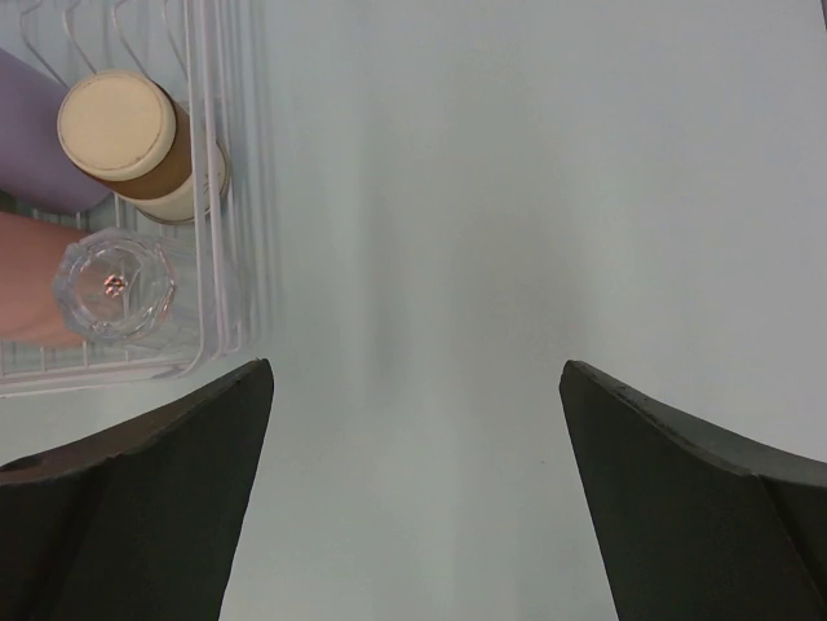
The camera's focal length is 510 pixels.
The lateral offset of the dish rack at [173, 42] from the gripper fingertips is 19cm to the left.
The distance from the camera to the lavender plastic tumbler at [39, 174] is 31cm.
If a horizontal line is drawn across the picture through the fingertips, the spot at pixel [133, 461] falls below it.
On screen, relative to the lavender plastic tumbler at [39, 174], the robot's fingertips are lower.
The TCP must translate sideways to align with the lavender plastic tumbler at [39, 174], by 24cm to the left.
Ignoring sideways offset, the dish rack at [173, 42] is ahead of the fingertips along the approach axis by 34cm.
